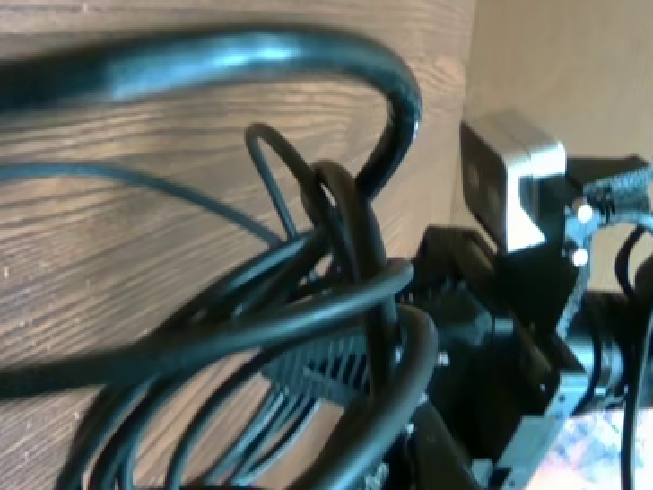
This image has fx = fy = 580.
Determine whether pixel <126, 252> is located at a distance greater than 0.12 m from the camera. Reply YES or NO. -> YES
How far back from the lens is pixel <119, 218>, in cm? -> 23.5 cm
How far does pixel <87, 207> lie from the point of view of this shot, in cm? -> 21.8 cm
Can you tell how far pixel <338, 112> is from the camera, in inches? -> 16.7 in
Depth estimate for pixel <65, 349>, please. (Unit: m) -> 0.223 m
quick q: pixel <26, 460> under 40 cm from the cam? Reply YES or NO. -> YES
